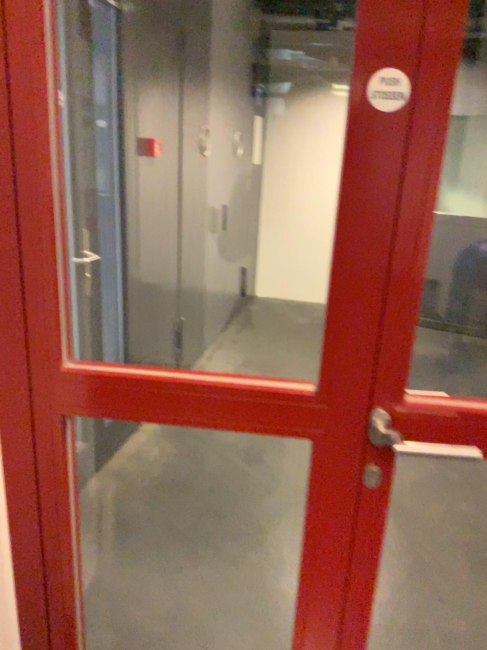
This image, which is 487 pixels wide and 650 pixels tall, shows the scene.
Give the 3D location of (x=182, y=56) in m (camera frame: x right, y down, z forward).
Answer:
(-0.35, -1.54, 3.16)

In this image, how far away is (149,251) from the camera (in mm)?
2900

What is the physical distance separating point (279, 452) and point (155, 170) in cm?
159

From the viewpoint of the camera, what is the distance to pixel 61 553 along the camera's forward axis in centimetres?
113

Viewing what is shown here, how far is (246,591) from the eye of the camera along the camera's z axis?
1931 mm

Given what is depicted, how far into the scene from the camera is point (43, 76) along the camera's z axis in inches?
34.4

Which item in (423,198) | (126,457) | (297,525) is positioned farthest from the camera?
(126,457)

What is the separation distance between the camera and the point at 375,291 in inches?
34.8

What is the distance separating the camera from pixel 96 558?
205 centimetres

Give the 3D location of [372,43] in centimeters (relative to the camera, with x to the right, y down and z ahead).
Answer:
(19, -40, 79)

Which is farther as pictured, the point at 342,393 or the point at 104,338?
the point at 104,338

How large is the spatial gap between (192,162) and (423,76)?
2763 mm

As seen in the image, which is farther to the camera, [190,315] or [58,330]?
[190,315]

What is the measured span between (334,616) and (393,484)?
5.54ft

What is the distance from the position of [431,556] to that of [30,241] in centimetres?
198

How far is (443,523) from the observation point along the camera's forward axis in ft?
7.74

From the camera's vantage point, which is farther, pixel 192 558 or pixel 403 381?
pixel 192 558

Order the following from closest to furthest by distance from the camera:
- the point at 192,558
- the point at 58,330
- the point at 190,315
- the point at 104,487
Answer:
the point at 58,330 < the point at 192,558 < the point at 104,487 < the point at 190,315

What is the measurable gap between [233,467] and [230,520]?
1.27 ft

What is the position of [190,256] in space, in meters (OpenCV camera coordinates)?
(-0.35, -0.41, 3.58)

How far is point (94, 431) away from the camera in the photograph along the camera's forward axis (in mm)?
2395

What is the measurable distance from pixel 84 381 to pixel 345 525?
0.56 m

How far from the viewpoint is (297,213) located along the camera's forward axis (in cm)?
198
